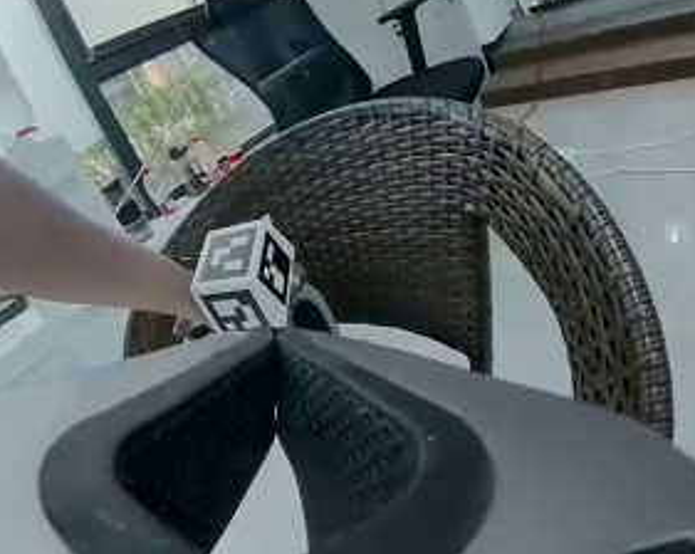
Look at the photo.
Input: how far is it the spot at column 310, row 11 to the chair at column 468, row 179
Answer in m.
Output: Approximately 1.30 m
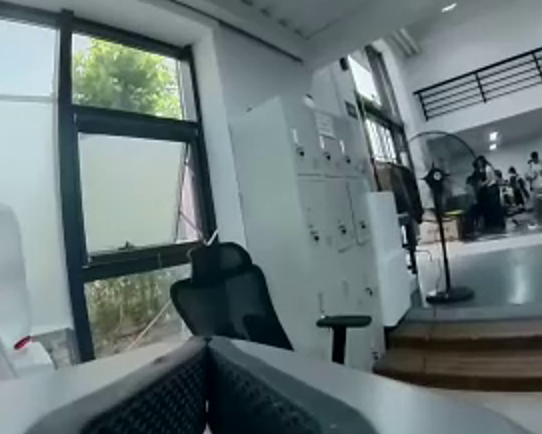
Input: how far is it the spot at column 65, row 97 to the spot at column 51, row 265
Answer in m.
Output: Approximately 0.90 m
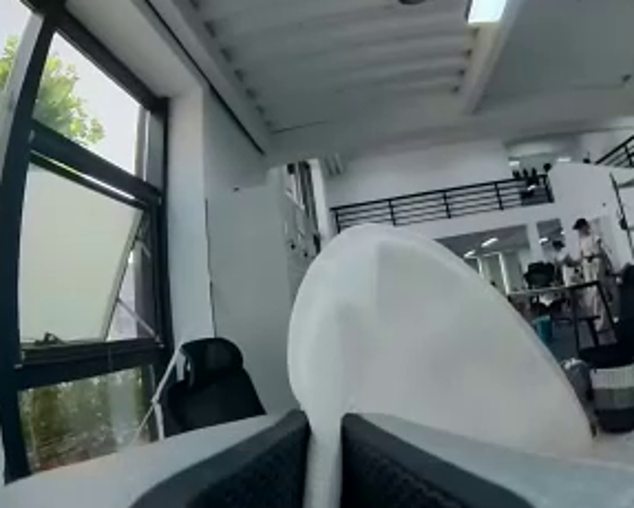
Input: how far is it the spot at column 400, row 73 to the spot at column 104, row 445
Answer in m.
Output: Approximately 3.09 m
